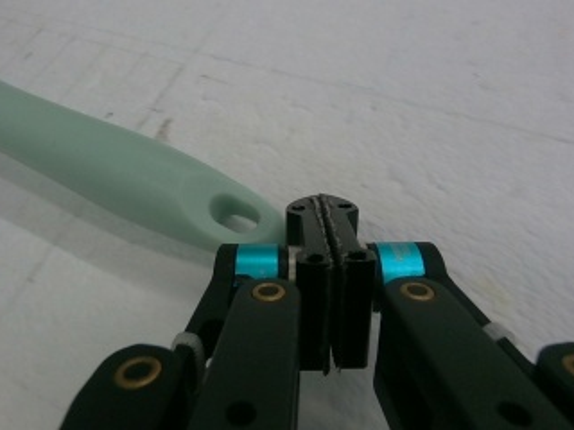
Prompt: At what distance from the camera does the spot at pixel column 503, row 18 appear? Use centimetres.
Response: 14.9 cm.

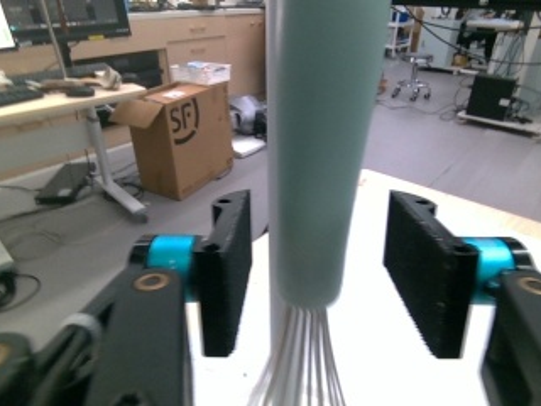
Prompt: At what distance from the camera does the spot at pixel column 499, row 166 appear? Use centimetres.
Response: 238.5 cm.

